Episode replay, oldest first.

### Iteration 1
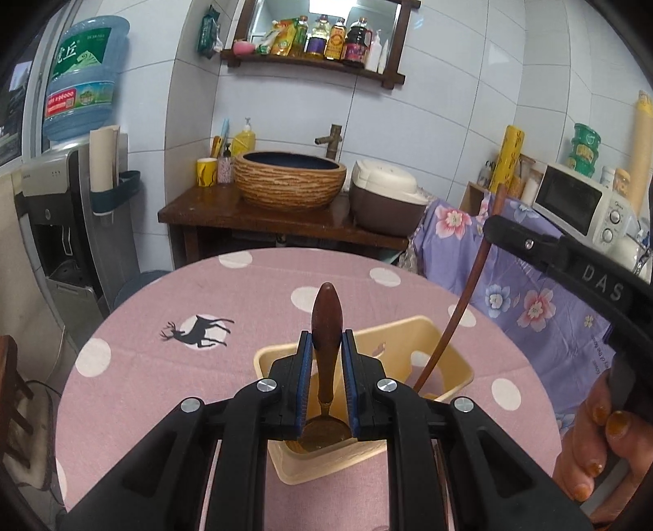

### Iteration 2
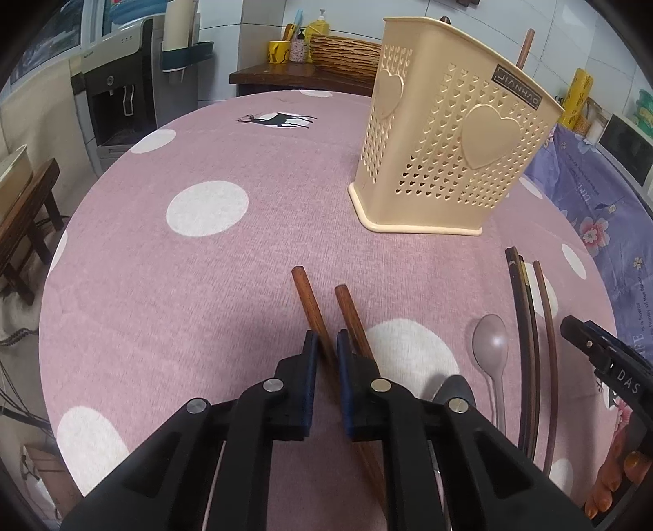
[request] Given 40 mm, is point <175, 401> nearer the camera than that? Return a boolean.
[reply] false
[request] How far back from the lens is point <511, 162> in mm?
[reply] 140 mm
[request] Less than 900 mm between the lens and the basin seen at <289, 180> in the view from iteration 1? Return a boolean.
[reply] true
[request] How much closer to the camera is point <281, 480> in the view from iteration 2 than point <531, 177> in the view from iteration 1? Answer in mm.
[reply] 693 mm
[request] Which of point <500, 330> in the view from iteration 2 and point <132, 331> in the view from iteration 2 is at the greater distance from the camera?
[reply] point <500, 330> in the view from iteration 2
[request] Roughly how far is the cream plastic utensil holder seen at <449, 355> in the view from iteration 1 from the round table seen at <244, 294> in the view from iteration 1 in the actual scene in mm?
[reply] 333 mm
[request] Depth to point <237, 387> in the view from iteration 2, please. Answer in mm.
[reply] 109 mm
